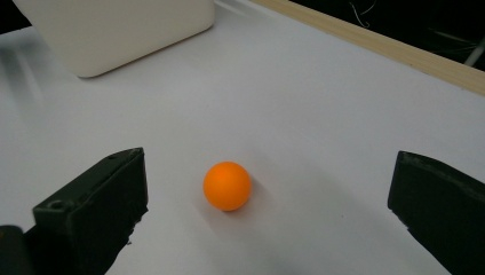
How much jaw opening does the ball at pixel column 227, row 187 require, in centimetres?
Approximately 4 centimetres
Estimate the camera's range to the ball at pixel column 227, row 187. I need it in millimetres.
Approximately 195 millimetres
